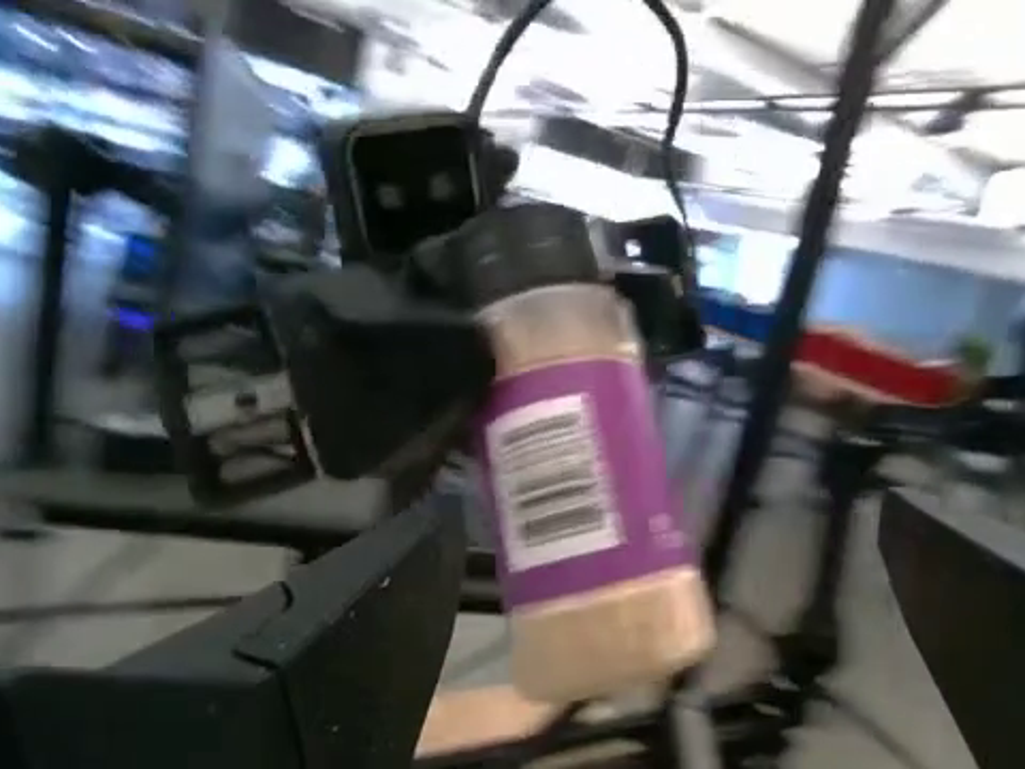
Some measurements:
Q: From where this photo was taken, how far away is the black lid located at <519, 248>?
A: 16.4 centimetres from the camera.
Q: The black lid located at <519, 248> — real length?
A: I'd guess 3.4 centimetres.
